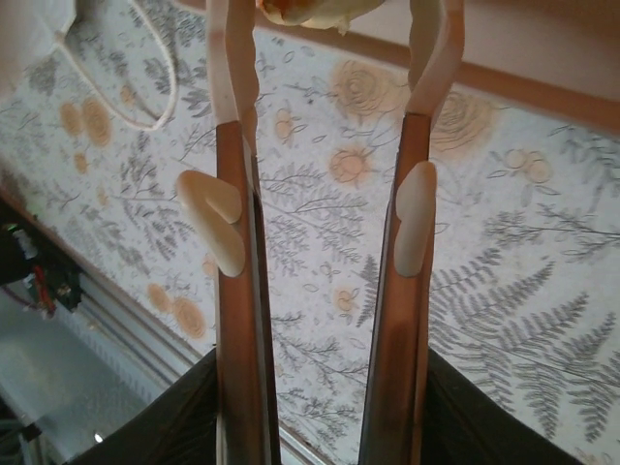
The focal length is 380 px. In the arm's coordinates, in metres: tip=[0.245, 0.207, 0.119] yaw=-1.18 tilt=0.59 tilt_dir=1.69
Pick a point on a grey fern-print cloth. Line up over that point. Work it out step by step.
Grey fern-print cloth: at (526, 290)
Going straight down, the gripper lands at: (319, 362)
Offset right in the image ≈ 0.040 m
Offset up in the image ≈ -0.018 m, after correcting for the viewing angle (in raw pixels, the point is above the landing spot)
Image right, in the arm's axes = (cos(yaw), sin(yaw)) = (cos(-1.18), sin(-1.18)) = (0.381, -0.925)
Image up, in the arm's axes = (-sin(yaw), cos(yaw)) = (0.925, 0.381)
Move = offset right * image right + offset up * image up = 0.040 * (0.381, -0.925) + (-0.018) * (0.925, 0.381) = (-0.001, -0.044) m
Target = tip + move = (0.245, 0.207) + (-0.001, -0.044) = (0.244, 0.163) m
Distance to move = sqrt((-0.001)^2 + (-0.044)^2) = 0.044 m
Already lined up (within 0.02 m)? 0.044 >= 0.02, so no
